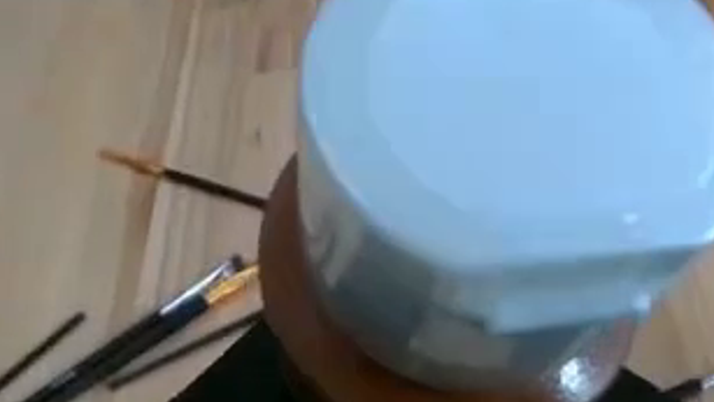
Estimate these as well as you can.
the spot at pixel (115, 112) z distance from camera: 43.0 cm.
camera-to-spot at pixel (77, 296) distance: 36.2 cm.
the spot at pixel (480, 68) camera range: 4.4 cm.
